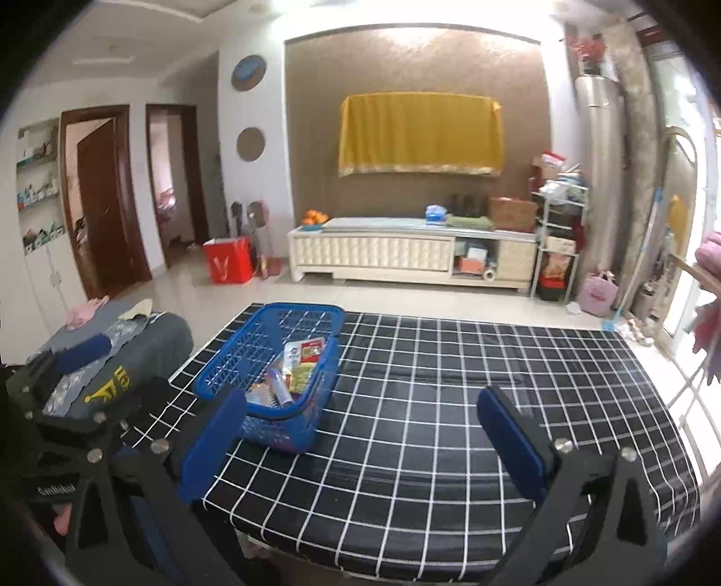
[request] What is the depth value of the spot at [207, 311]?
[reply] Maybe 1.72 metres.
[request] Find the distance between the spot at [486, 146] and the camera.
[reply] About 1.54 metres from the camera.
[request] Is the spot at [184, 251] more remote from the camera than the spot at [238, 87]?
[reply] Yes
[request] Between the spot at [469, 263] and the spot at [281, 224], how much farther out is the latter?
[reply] 0.48 metres, approximately.
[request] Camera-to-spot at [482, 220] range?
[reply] Roughly 1.61 metres from the viewpoint.
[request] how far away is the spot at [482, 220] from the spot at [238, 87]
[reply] About 2.28 metres, straight-line.
